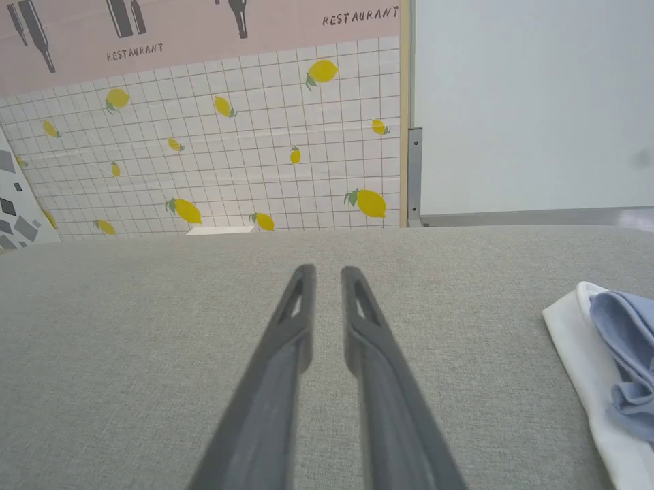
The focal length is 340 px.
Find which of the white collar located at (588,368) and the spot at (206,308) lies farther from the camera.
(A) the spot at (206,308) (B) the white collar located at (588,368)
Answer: A
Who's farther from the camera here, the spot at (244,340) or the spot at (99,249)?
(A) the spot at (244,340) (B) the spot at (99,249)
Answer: B
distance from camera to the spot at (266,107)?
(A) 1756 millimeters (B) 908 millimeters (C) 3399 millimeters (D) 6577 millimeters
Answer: B
